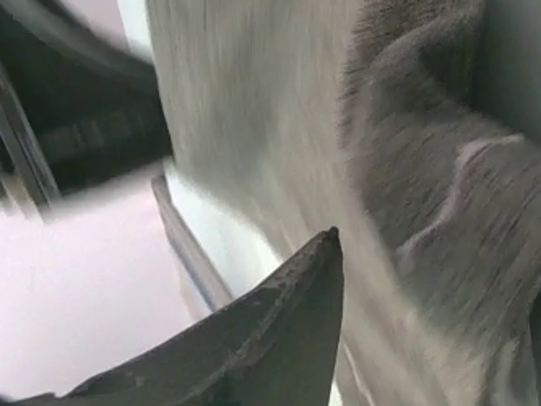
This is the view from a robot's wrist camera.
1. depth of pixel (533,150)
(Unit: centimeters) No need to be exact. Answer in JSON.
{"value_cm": 13}
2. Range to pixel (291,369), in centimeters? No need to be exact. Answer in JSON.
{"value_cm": 10}
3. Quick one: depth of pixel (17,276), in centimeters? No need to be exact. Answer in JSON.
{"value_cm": 80}
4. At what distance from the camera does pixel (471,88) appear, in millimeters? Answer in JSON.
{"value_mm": 166}
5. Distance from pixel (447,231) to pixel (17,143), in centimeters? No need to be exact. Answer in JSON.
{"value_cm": 19}
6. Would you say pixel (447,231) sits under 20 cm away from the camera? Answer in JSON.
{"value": true}
